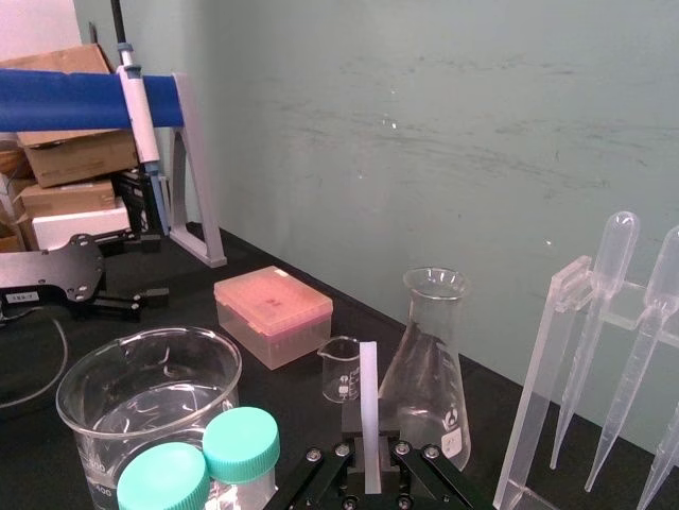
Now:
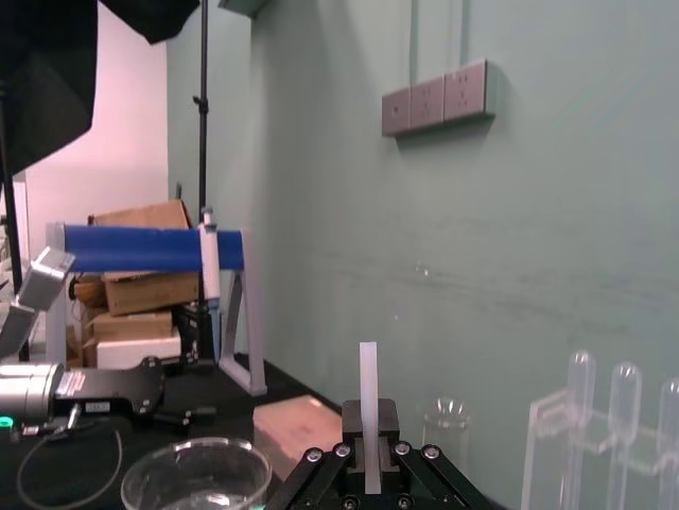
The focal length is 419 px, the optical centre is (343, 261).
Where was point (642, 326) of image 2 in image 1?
[624, 180]
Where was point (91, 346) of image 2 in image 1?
[26, 222]
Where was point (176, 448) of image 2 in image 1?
[123, 342]
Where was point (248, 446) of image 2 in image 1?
[211, 334]
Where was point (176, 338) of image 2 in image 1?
[121, 209]
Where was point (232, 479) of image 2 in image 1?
[197, 366]
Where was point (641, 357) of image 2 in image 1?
[617, 212]
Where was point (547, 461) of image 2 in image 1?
[559, 335]
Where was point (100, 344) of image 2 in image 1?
[35, 219]
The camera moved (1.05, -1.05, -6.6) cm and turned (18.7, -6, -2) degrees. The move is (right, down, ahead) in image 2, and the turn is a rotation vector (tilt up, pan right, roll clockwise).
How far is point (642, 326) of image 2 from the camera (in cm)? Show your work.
Same point in image 1: (624, 180)
Lens distortion: small
Corrected for the turn = (624, 180) rotated by (-18.7, 6, 2) degrees = (691, 329)
Shift in x = 691 - 642 = 49 px
Pixels from centre = 691 - 343 = 348 px
Depth = (focal length · move right - pixels from centre · move ahead) / shift = (419 · 1.05 - 348 · (-6.6)) / 49 = (439.95 - (-2296.8)) / 49 = 2736.75 / 49 = 55.9 cm
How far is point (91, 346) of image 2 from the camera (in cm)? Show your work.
Same point in image 1: (26, 222)
Lens distortion: small
Corrected for the turn = (26, 222) rotated by (-18.7, 6, 2) degrees = (84, 349)
Shift in x = 84 - 91 = -7 px, too small to triangulate
Estimated depth ≈ 166.6 cm
